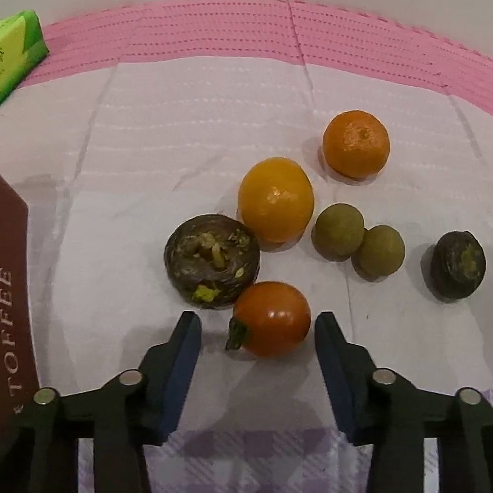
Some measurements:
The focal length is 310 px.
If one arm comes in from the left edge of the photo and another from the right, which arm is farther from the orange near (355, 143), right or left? Left
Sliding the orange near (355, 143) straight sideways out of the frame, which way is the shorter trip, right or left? Right
